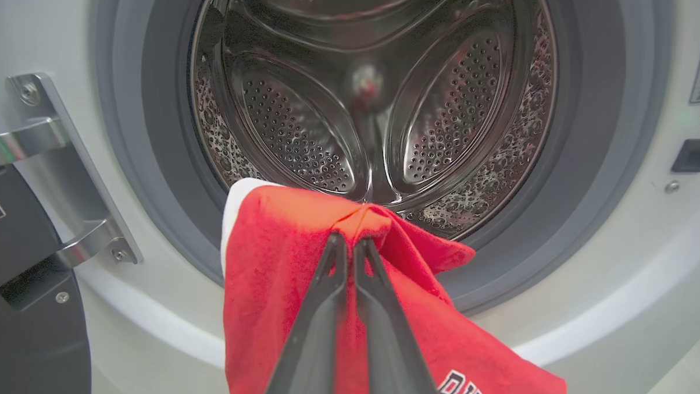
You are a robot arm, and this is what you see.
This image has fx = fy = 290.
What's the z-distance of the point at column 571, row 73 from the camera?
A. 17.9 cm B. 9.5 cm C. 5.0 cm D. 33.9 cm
A

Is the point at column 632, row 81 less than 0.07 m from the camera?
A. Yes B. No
B

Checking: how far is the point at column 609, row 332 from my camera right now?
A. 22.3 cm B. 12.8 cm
A

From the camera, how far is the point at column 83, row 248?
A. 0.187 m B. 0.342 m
A

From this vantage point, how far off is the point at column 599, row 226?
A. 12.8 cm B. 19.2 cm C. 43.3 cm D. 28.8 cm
B

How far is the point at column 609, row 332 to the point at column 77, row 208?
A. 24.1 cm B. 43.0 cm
B

